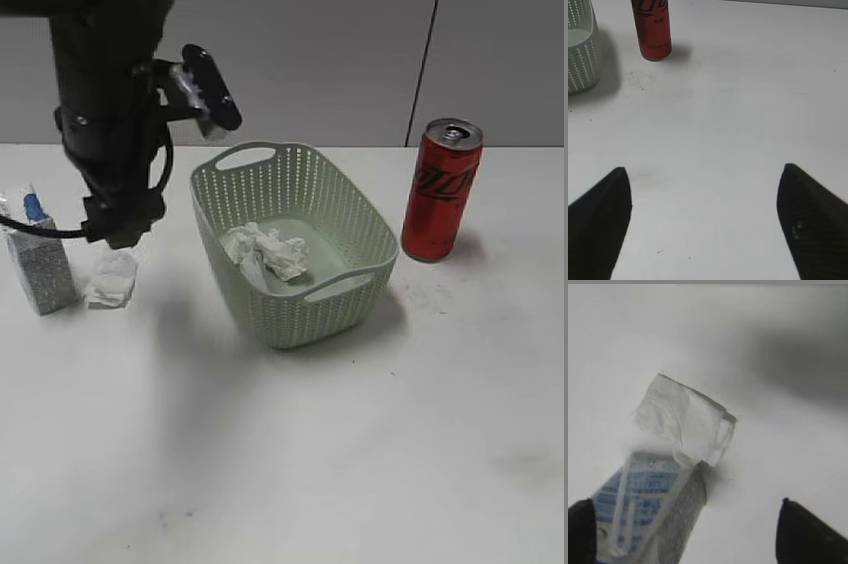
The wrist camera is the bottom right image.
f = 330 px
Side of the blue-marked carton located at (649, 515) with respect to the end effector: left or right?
left
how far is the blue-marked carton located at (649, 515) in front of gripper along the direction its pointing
2.9 inches
